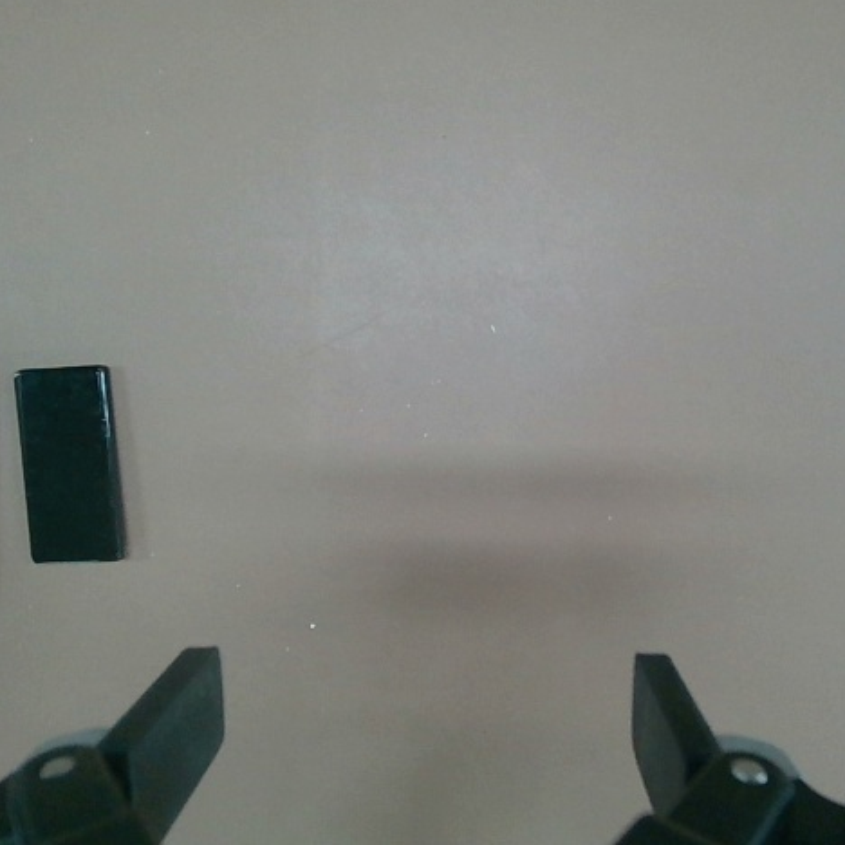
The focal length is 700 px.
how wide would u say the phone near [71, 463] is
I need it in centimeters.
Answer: approximately 7.6cm
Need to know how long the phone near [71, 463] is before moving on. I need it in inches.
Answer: approximately 6.1in
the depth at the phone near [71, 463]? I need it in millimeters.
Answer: approximately 556mm
